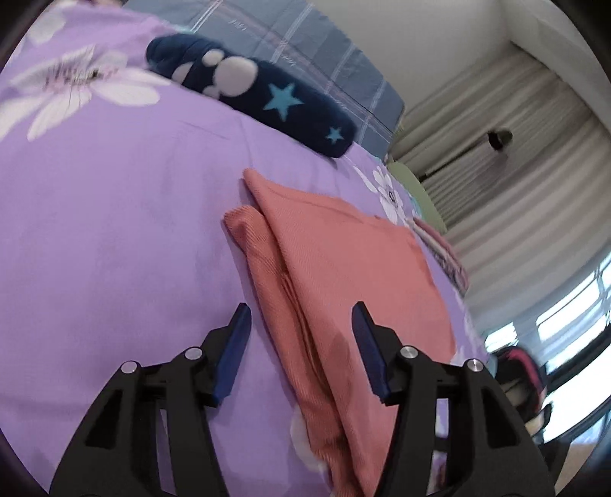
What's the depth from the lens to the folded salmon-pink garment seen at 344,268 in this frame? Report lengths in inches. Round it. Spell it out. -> eight inches
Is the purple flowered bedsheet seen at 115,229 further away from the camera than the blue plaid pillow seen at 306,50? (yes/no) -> no
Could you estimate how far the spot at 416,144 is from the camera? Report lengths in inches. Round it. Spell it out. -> fifty-seven inches
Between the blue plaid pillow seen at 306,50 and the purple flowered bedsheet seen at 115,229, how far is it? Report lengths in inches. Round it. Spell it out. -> thirty-nine inches
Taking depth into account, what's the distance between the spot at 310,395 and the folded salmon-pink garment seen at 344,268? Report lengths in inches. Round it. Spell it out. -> four inches
